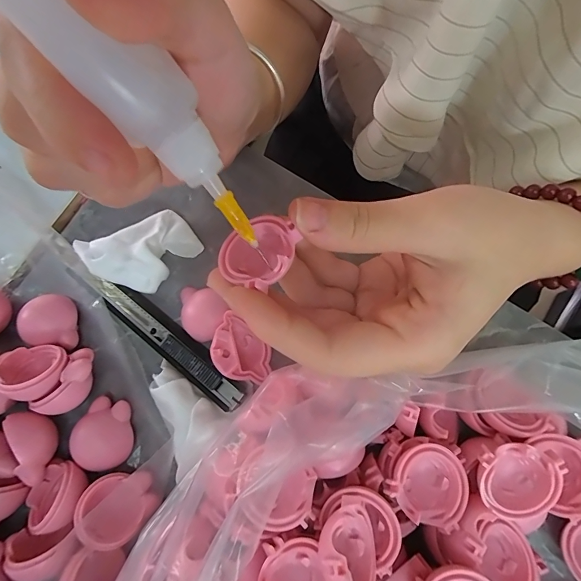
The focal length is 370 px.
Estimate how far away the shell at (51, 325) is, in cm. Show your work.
Edge pixels: (16, 322), (78, 322)
True size parallel to the image plane ≈ 3.2 cm
Apparent size = 78 - 16 = 62 px
Distance from the camera = focal length * true size / apparent size = 370 * 3.2 / 62 = 19.1 cm
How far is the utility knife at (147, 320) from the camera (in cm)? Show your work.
Edge pixels: (48, 234), (240, 402)
True size parallel to the image plane ≈ 13.3 cm
Apparent size = sqrt((240 - 48)^2 + (402 - 234)^2) = 255 px
Distance from the camera = focal length * true size / apparent size = 370 * 13.3 / 255 = 19.3 cm
